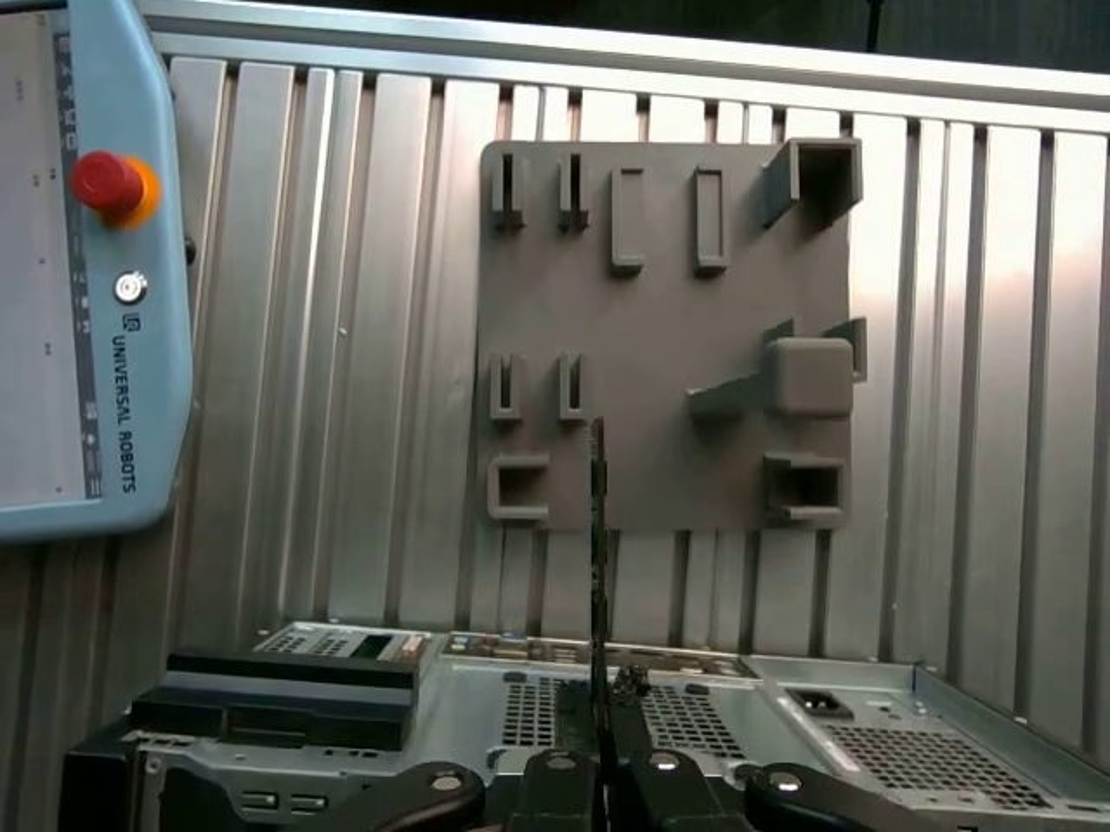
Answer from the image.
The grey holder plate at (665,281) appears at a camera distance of 38.0 centimeters.
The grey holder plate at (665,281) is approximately 19.9 centimeters in width.
